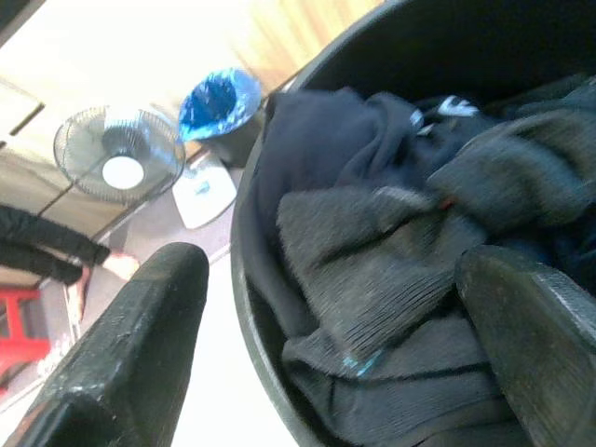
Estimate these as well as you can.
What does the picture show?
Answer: Two dark gripper fingers are over a black tub of dark fabric items, with a fan, a blue-lined bin and someone's legs in the background.
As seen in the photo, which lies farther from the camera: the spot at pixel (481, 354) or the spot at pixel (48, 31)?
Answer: The spot at pixel (48, 31) is the farther one.
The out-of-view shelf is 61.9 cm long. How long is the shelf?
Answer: The shelf is 61.9 cm long.
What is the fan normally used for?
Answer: A fan is used to move air and cool people or a room.
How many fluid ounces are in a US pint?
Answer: There are 16 US fluid ounces in a US pint.
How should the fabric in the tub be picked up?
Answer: Pinch a raised fold firmly and lift slowly so that other pieces don't come along with it.
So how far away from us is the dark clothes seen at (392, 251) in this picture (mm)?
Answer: I'd say 139 millimeters.
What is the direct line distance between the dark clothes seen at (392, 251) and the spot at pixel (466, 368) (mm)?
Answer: Roughly 45 millimeters.
